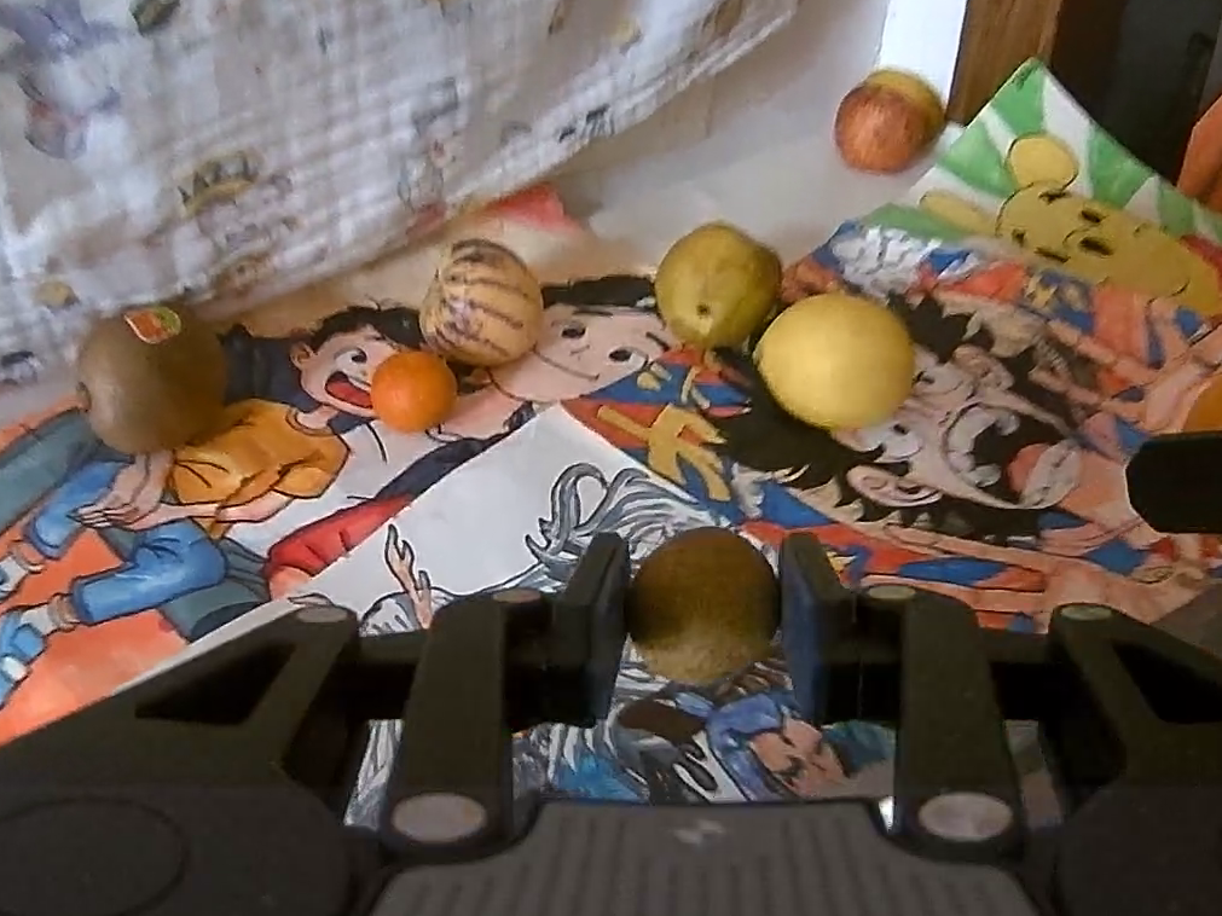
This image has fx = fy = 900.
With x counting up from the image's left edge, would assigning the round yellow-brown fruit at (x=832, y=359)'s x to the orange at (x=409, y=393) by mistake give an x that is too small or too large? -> Too large.
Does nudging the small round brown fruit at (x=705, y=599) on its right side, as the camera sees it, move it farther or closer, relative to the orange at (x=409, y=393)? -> Closer.
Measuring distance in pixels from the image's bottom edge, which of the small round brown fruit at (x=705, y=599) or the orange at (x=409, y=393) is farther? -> The orange.
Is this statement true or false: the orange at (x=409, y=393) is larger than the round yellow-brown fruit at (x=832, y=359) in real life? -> False.
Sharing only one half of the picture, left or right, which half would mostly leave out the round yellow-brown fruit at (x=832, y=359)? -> Left.
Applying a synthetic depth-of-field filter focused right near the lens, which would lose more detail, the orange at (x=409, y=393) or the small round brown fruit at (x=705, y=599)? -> The orange.
